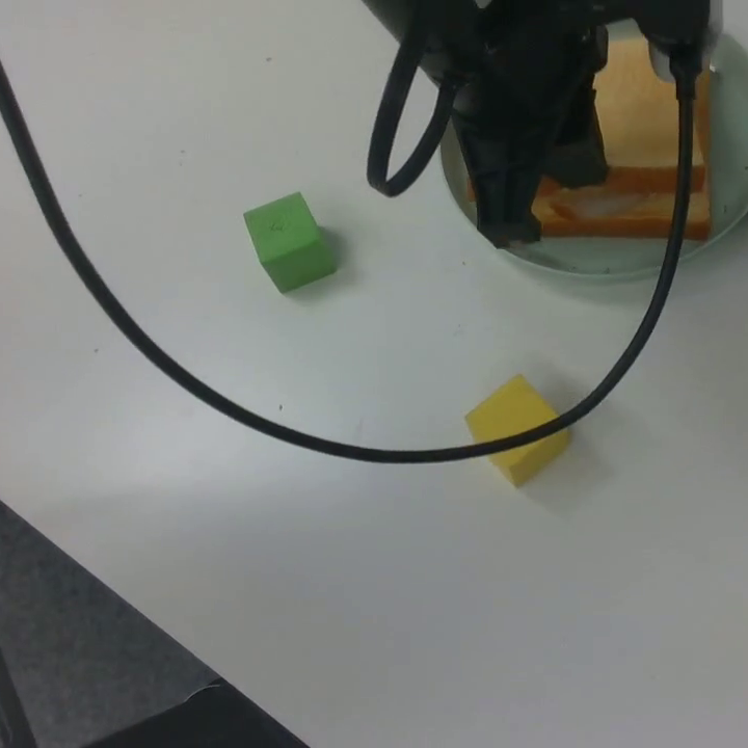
For the green cube at 296,258 to get to the yellow cube at 513,411, it must be dragged across the image to the right.
Considering only the image's vertical axis, the way the yellow cube at 513,411 lies from the green cube at 296,258 is down.
